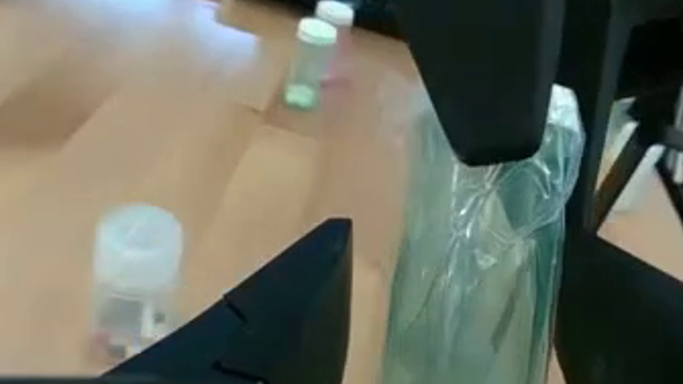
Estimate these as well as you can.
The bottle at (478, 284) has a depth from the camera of 0.09 m.
